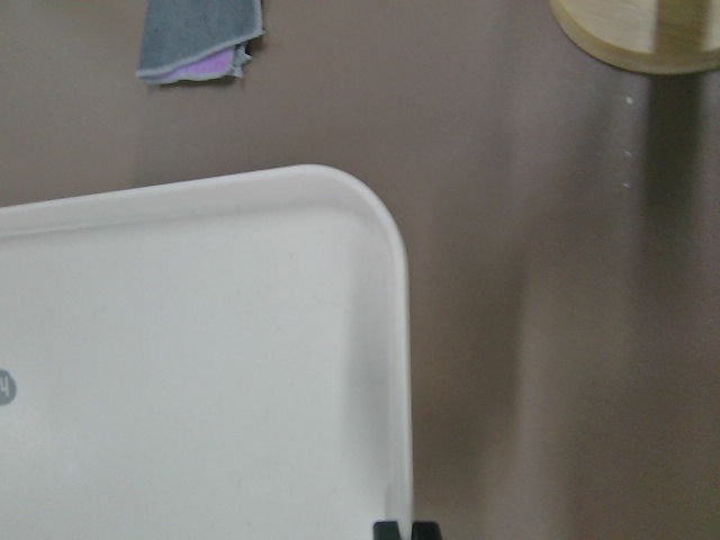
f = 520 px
Prompt: Need depth of the point at x=7, y=151 from the camera.
Response: ~22 inches

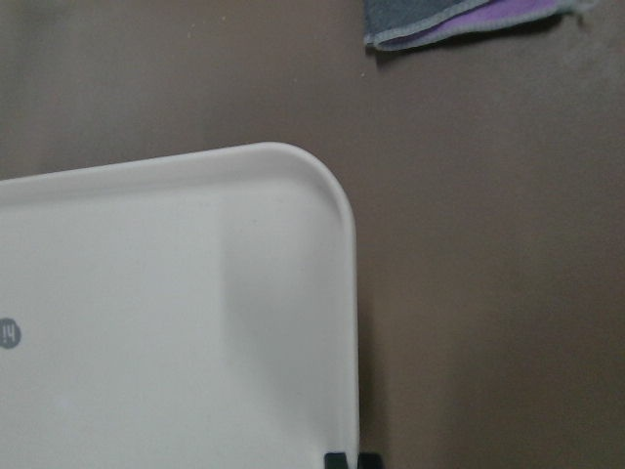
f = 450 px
Prompt: Need depth of the point at x=386, y=396 from the camera.
Response: ~11 inches

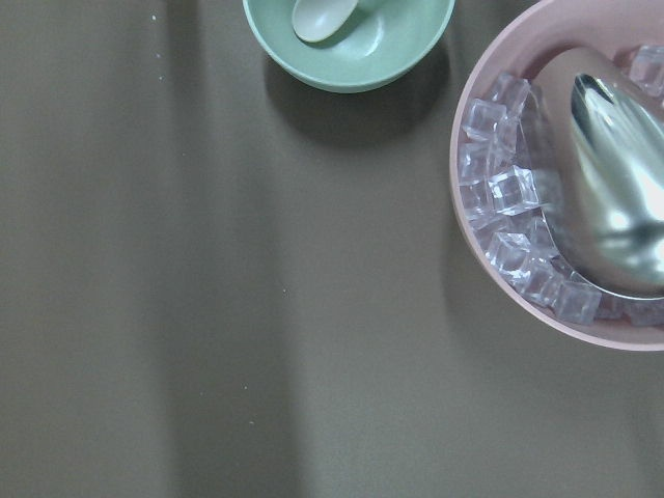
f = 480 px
Prompt: Need depth of the point at x=546, y=327 from the camera.
Response: ~13 inches

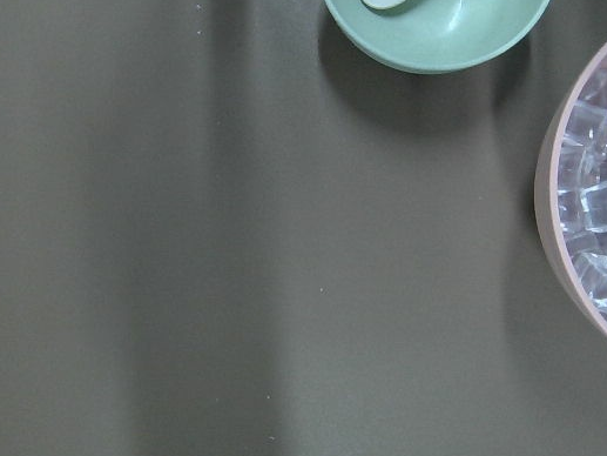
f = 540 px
Prompt: Need depth of the point at x=223, y=174 from the camera.
Response: ~14 inches

